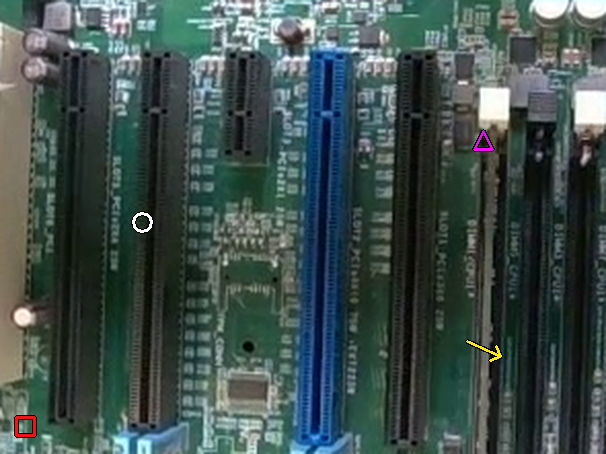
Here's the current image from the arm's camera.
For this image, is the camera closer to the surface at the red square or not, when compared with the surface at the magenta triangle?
no
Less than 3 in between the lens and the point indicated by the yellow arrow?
no
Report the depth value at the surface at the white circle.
7.9 in
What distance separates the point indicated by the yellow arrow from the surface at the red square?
4.7 in
